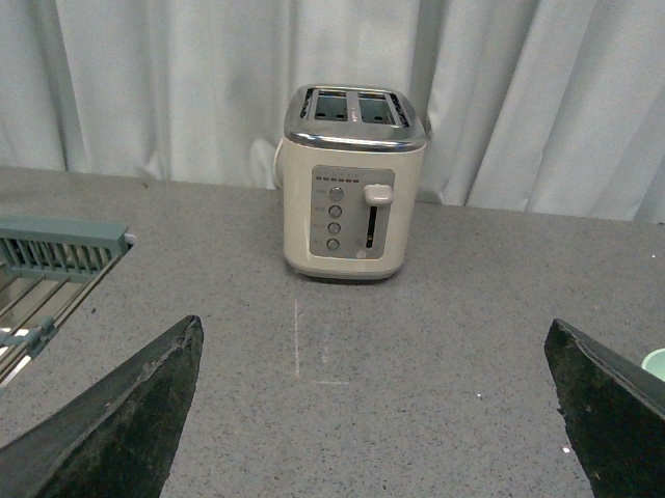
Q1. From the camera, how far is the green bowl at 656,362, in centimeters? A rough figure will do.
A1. 36cm.

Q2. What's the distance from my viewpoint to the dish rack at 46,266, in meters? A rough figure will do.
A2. 0.60m.

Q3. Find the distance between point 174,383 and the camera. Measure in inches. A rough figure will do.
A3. 3in.

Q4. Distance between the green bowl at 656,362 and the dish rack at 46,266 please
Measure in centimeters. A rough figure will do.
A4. 74cm.

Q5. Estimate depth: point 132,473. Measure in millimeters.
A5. 72mm.

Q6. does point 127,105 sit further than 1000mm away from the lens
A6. No.

